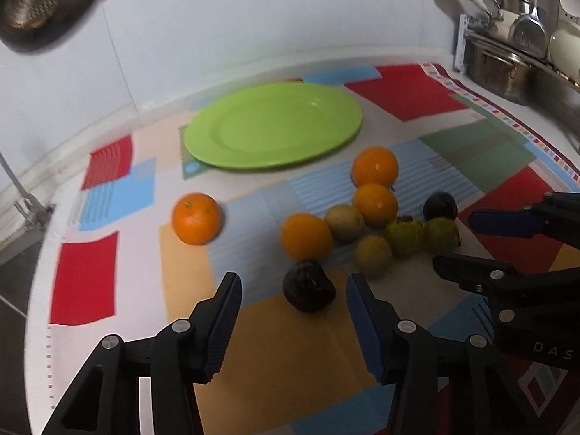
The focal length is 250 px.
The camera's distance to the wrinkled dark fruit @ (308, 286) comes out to 13 centimeters.
